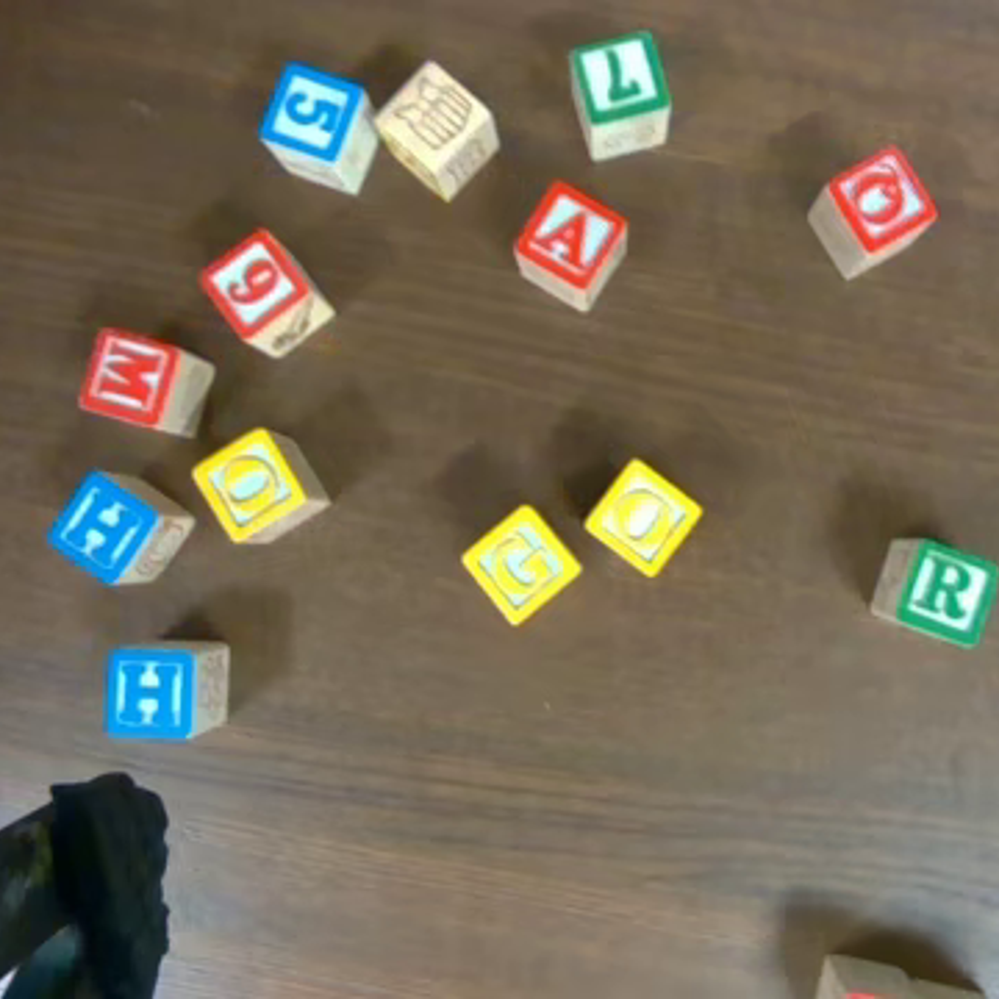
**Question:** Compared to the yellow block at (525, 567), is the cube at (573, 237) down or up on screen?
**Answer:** Up

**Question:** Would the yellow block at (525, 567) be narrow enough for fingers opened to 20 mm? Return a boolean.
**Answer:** False

